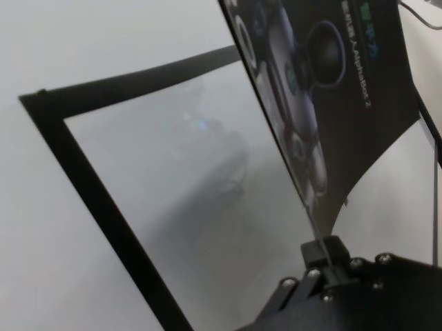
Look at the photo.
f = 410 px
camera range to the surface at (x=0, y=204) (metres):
0.28
